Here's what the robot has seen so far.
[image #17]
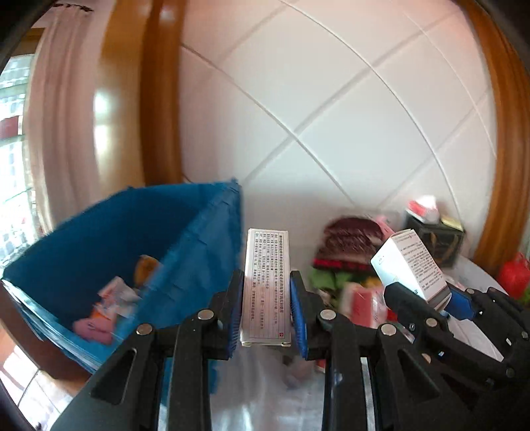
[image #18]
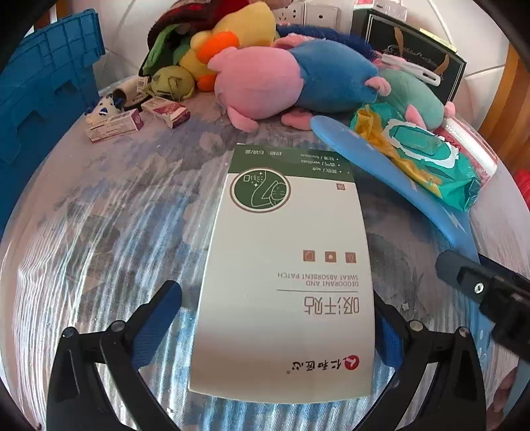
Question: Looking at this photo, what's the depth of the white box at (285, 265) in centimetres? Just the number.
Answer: 8.3

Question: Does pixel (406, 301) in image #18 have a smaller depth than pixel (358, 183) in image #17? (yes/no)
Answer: yes

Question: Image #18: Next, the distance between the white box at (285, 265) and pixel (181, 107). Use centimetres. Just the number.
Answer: 22.2

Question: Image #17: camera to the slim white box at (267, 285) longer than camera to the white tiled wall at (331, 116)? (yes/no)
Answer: no

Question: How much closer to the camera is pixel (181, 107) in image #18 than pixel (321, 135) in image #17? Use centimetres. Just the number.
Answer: 45.4

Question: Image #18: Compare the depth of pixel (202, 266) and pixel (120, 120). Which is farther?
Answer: pixel (120, 120)

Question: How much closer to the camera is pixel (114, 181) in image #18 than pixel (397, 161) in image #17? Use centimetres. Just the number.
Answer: 47.1

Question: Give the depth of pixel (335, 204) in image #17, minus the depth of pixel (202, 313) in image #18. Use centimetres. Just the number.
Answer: 67.3

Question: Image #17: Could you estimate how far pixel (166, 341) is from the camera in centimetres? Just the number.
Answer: 6.6

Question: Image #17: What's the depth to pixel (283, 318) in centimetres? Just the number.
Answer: 10.1

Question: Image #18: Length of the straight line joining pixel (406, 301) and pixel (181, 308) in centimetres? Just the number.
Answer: 14.4

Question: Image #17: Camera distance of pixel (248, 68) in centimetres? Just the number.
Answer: 58.3

